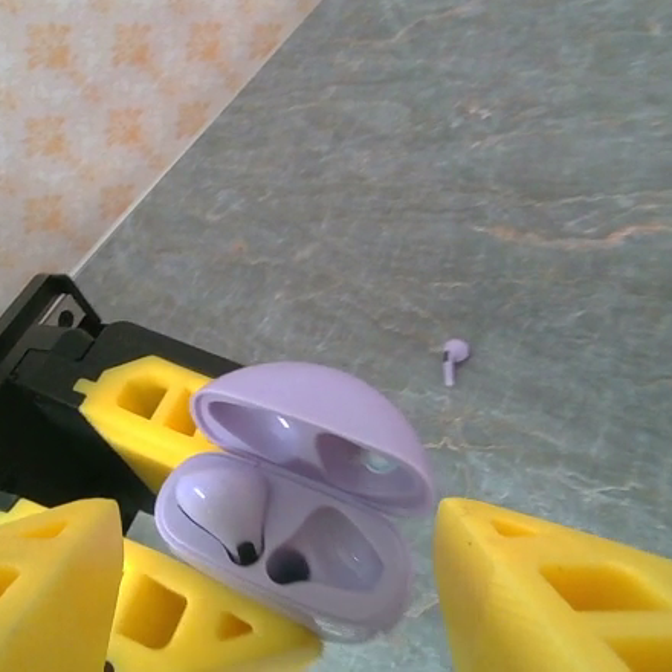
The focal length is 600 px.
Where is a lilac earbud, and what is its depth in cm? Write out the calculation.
Location: (223, 500)
Edges: (183, 511), (264, 518)
Apparent size = sqrt((264 - 183)**2 + (518 - 511)**2) = 81 px
Actual size ~ 1.5 cm
Distance from the camera = focal length * actual size / apparent size = 600 * 1.5 / 81 = 11.1 cm
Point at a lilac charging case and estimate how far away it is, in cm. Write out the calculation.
Location: (338, 454)
Edges: (264, 602), (345, 373)
Apparent size = sqrt((345 - 264)**2 + (602 - 373)**2) = 243 px
Actual size ~ 4.2 cm
Distance from the camera = focal length * actual size / apparent size = 600 * 4.2 / 243 = 10.4 cm
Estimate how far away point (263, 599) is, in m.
0.105
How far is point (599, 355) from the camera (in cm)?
36.9
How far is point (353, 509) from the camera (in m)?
0.109
